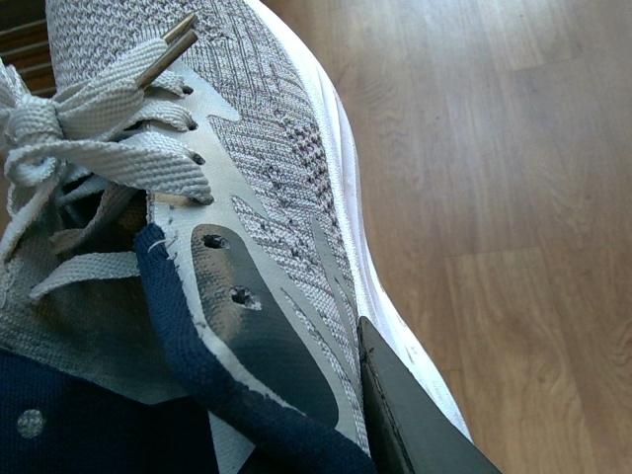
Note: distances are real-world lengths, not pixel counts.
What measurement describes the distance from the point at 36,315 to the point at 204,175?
58 mm

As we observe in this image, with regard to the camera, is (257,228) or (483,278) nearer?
(257,228)

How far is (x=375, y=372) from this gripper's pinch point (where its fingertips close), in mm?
26

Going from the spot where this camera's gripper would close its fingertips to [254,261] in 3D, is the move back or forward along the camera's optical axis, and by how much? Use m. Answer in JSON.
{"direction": "back", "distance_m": 0.029}

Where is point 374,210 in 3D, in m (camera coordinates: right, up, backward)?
(0.082, 0.043, -0.552)

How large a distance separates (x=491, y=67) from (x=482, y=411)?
18.59 inches

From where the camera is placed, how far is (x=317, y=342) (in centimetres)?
7.5

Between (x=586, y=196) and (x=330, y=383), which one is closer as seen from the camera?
(x=330, y=383)

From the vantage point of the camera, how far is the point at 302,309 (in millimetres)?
75

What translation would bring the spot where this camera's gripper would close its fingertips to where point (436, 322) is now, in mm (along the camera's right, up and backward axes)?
(143, -79, -391)

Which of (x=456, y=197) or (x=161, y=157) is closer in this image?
(x=161, y=157)

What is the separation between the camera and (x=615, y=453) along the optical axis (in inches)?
16.31

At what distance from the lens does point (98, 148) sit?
0.248ft

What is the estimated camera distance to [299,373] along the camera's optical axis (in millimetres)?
67

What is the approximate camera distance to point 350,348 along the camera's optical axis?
81 mm

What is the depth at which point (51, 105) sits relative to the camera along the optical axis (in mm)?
85

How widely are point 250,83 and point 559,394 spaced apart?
1.618 ft

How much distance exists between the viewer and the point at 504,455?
0.43m

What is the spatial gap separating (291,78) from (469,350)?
436 millimetres

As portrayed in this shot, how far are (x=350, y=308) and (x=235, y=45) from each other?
89 mm

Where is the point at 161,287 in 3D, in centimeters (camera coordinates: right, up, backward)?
(-2.5, -0.7, -6.3)

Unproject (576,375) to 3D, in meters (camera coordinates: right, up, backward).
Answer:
(0.297, -0.153, -0.444)

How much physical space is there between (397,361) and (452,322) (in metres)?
0.45

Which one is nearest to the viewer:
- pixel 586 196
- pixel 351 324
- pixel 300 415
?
pixel 300 415

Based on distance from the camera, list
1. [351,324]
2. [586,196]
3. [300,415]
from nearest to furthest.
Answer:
[300,415] → [351,324] → [586,196]

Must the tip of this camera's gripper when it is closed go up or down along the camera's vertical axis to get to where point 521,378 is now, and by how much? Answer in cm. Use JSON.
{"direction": "down", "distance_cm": 13.7}

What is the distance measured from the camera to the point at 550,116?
1.753ft
